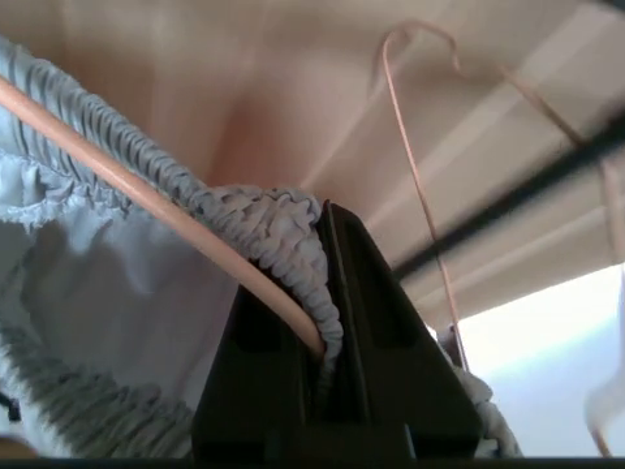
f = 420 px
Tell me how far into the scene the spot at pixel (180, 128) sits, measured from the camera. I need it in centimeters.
The camera is 57.3cm from the spot at pixel (180, 128).
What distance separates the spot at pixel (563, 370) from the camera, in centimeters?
103.9cm.
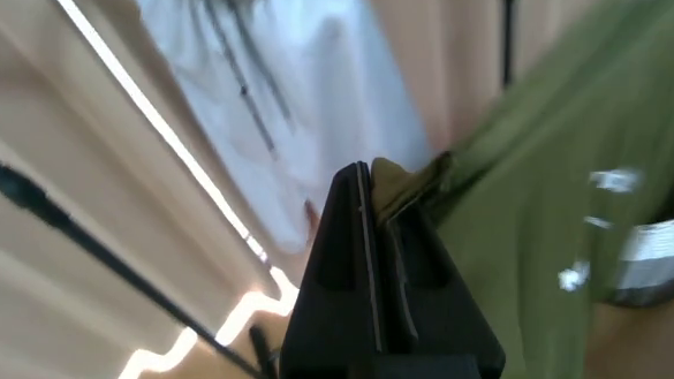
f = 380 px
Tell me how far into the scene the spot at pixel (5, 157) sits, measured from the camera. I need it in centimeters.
The camera is 64.8cm from the spot at pixel (5, 157).
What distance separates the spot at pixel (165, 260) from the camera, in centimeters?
94.9cm.
